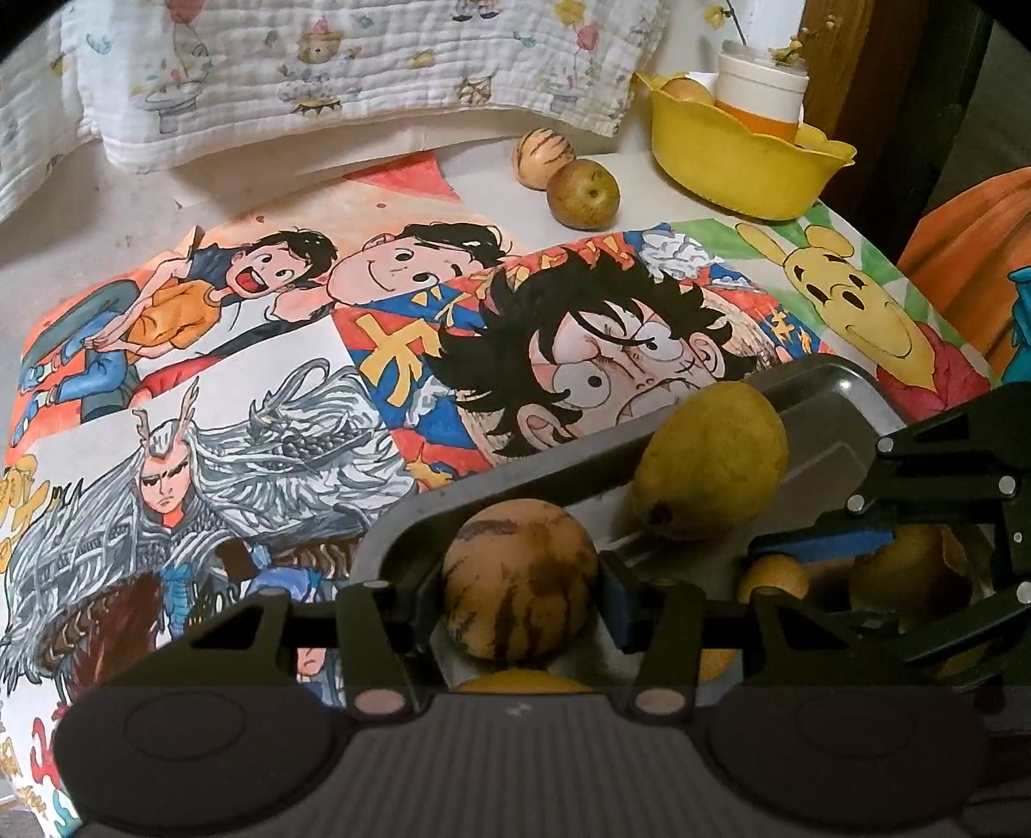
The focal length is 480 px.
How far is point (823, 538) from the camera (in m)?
0.15
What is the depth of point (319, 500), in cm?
18.4
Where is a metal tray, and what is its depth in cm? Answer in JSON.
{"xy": [832, 409], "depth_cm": 23.6}
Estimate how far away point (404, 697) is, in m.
0.06
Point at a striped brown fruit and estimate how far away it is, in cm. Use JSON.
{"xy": [520, 565], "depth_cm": 13.0}
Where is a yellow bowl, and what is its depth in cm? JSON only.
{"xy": [760, 176], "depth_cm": 31.3}
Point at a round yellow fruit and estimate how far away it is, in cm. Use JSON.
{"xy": [710, 469], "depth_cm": 15.3}
